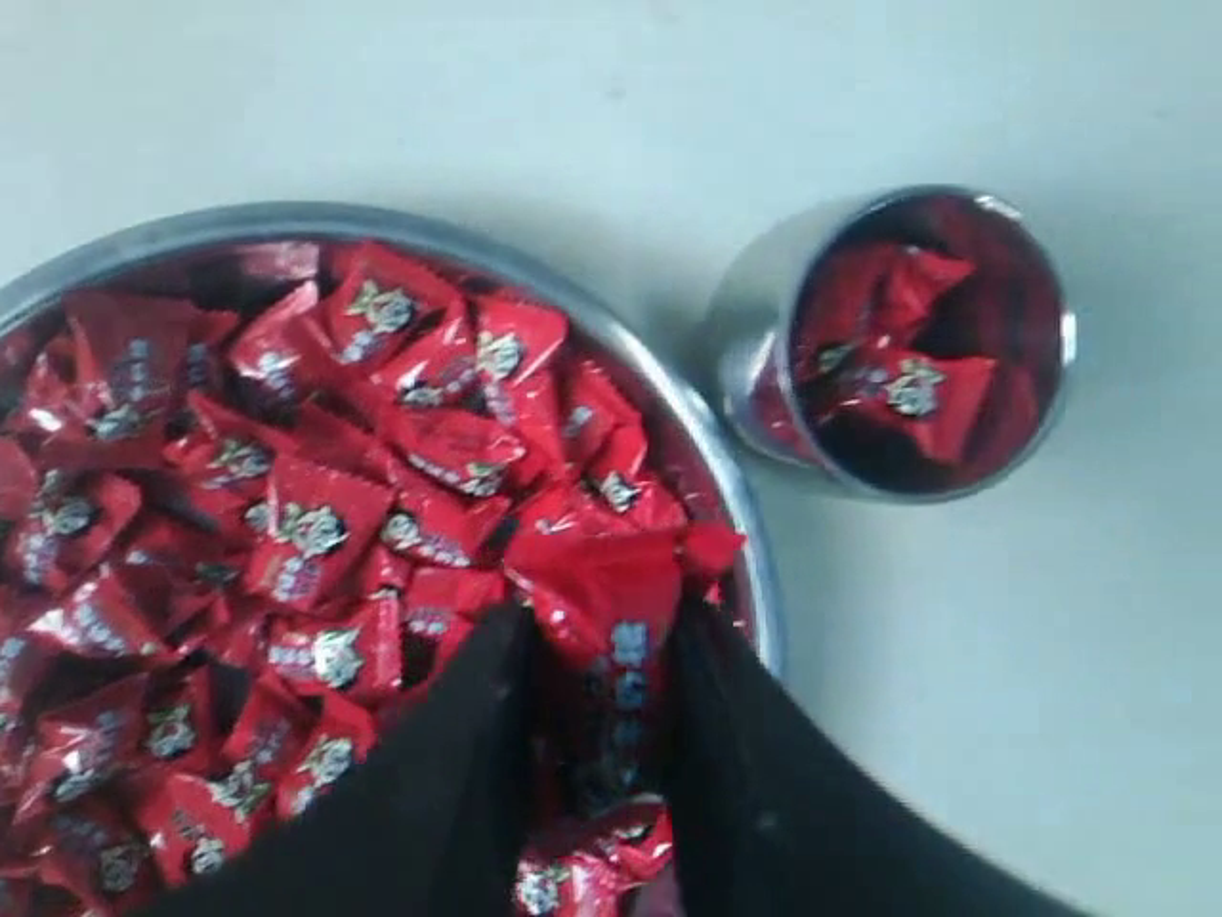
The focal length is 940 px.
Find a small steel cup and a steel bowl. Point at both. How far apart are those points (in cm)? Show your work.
Small steel cup: at (749, 333), depth ≈ 21.6 cm
Steel bowl: at (226, 253), depth ≈ 22.3 cm
Gap in the image plane ≈ 12.4 cm
Depth gap = 22.3 − 21.6 = 0.7 cm
Straight-line distance = √(gap in the image plane² + depth gap²) = √(12.4² + 0.7²) = 12.4 cm
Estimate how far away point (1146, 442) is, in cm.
29.3
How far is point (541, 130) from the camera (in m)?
0.262
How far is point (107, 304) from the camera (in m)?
0.216
